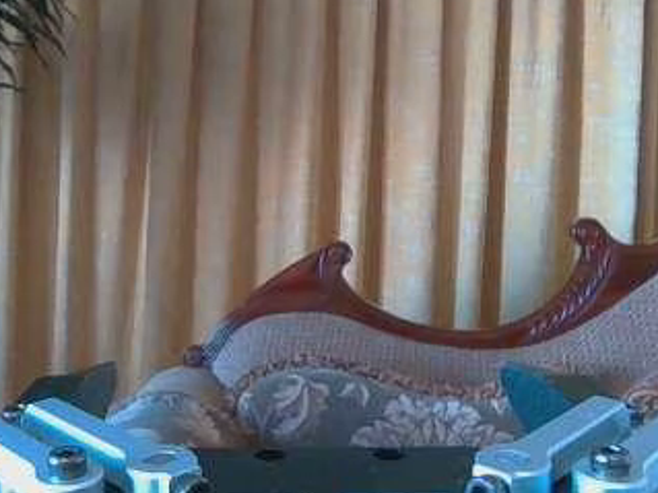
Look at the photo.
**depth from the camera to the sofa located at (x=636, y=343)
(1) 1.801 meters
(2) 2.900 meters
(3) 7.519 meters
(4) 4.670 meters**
1

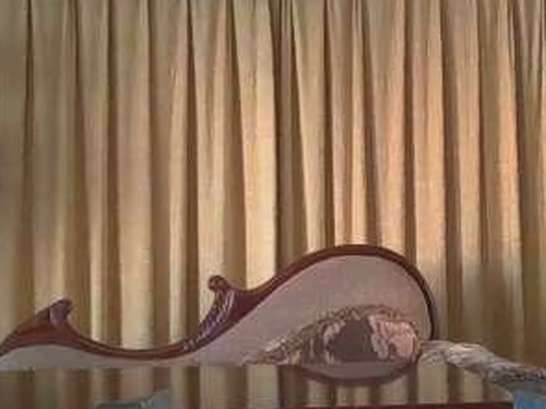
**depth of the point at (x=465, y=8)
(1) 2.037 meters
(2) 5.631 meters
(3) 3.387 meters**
3

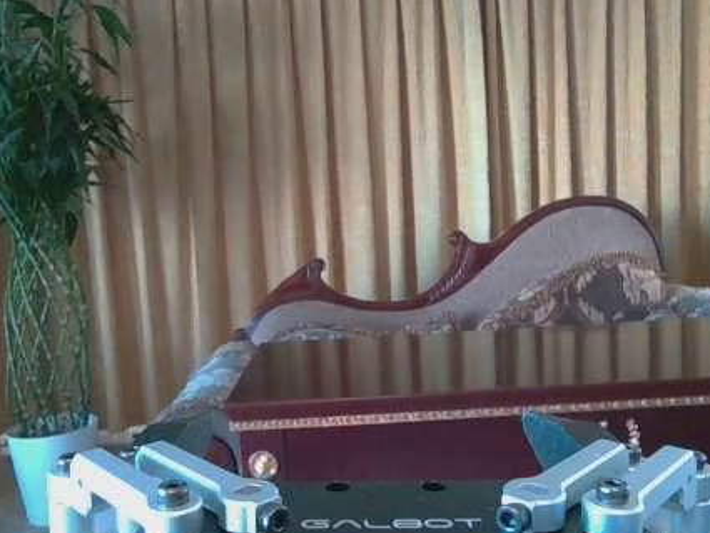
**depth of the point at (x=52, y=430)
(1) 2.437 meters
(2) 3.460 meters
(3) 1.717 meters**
1

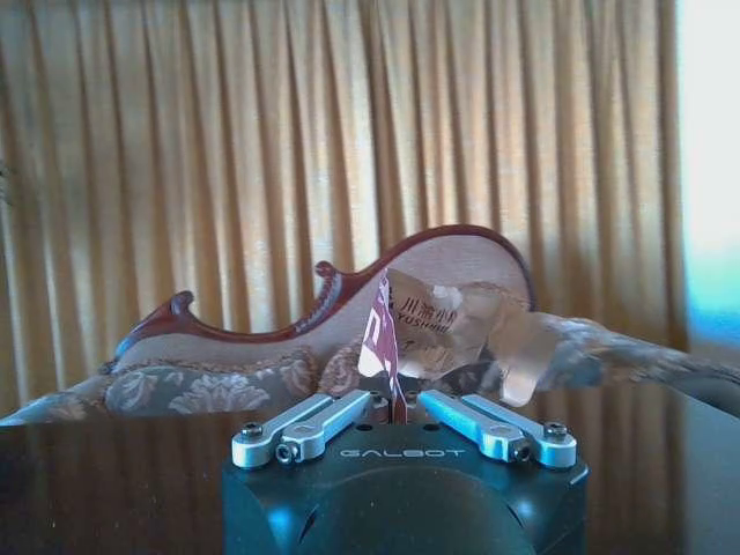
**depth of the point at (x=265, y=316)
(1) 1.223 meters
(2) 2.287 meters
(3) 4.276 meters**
2

